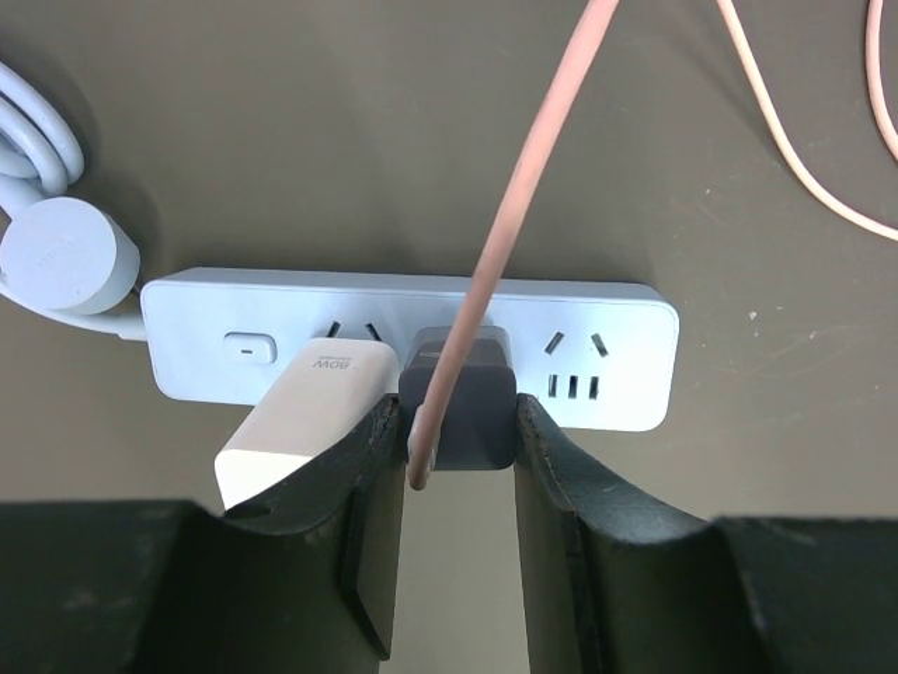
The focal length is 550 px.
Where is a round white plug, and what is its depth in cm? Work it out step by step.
Location: (65, 245)
Endpoints: (60, 311), (79, 199)
Size in pixels = sqrt((79 - 60)^2 + (311 - 199)^2) = 114 px
Actual size ≈ 3.6 cm
Depth = focal length * actual size / size in pixels = 550 * 3.6 / 114 = 17.4 cm
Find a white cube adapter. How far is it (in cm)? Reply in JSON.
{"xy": [303, 414], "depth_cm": 13.5}
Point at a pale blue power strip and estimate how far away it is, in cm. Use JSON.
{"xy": [618, 360], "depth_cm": 16.6}
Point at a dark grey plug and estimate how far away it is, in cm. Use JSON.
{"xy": [467, 402], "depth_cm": 13.1}
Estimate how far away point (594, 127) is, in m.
0.170
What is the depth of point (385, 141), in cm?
17.9
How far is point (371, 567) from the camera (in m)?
0.094
